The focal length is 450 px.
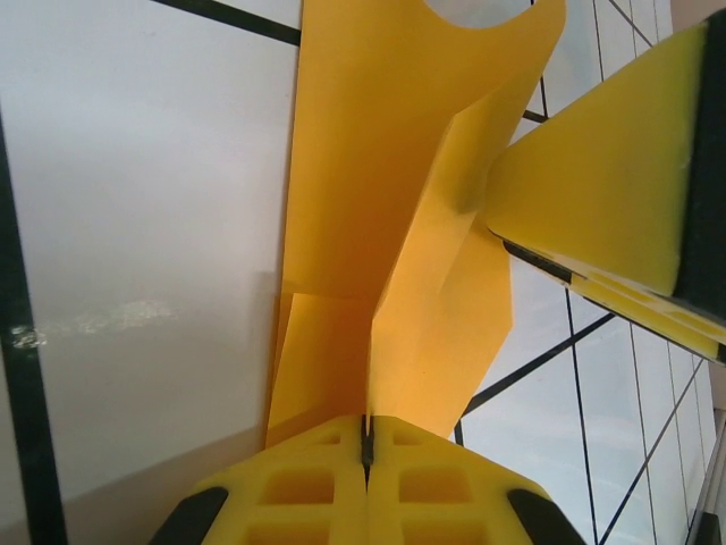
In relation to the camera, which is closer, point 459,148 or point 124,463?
point 124,463

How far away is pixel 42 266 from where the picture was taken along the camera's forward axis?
63 millimetres

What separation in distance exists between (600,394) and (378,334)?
18.5 cm

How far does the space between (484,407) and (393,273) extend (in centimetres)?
7.6

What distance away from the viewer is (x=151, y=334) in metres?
0.073

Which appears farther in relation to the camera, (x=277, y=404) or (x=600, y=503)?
(x=600, y=503)

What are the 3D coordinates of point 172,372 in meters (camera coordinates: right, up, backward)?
(-0.032, -0.016, -0.075)

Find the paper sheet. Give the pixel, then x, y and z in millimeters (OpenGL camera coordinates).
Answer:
[374,170], at (3, 26, -112)

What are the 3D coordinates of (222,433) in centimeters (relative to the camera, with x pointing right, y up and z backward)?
(-2.5, -2.9, -8.1)

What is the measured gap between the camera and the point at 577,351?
0.208m

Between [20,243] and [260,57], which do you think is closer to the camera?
[20,243]

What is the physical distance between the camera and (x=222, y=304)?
8.3cm

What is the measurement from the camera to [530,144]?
0.080 meters

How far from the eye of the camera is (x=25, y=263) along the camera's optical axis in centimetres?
6.2

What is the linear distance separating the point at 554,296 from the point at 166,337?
0.165 m

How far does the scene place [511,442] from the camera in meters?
0.156

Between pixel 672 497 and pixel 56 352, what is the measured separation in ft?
1.316

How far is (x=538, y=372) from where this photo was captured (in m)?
0.176
